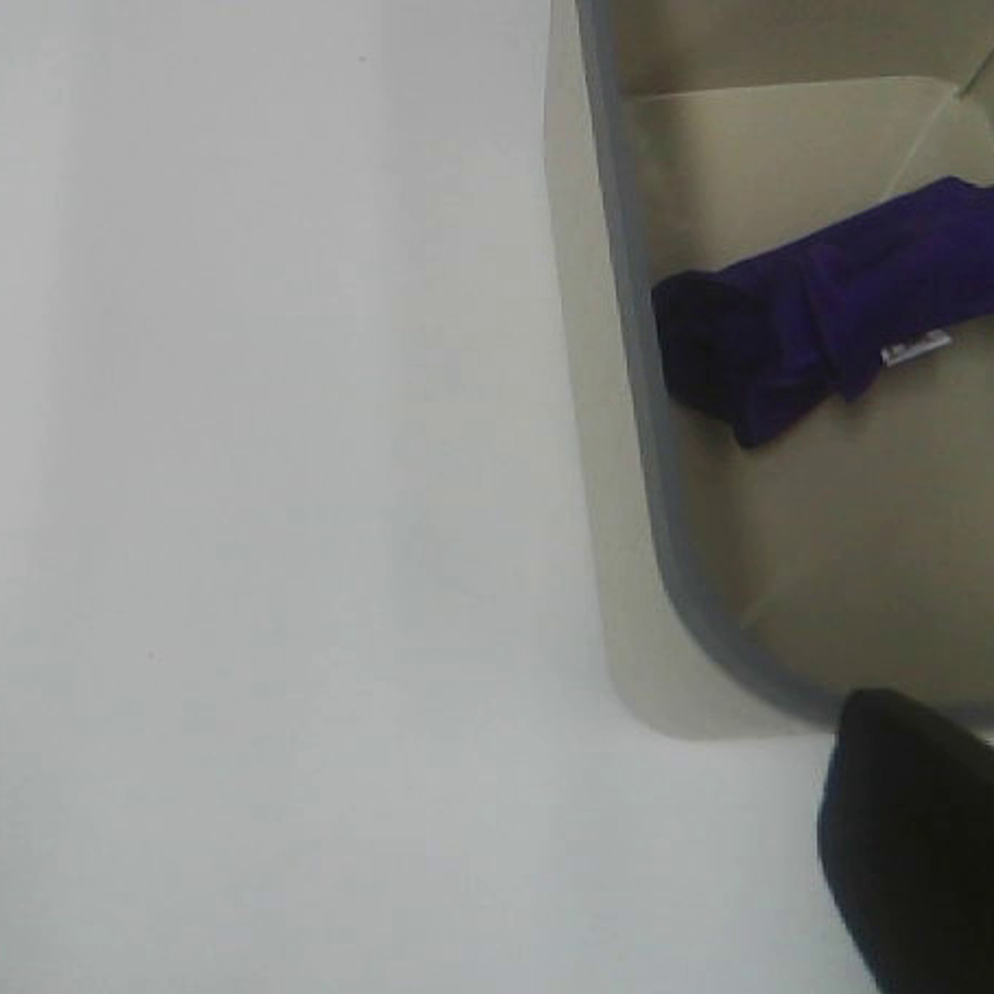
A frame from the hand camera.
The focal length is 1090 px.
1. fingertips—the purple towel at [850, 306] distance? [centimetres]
My estimate: 35.0 centimetres.
